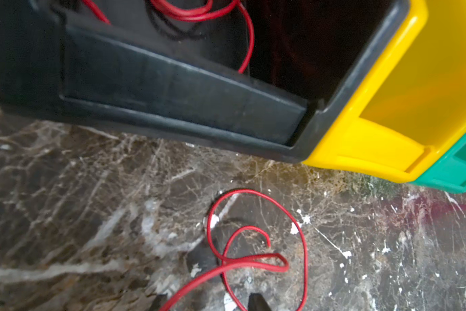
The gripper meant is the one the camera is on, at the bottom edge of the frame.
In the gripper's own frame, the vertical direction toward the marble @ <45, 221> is up.
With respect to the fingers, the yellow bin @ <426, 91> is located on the right.
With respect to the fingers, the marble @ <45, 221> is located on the left.
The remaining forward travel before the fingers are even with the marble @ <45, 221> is 6 mm.
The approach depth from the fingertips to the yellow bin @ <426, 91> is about 106 mm.
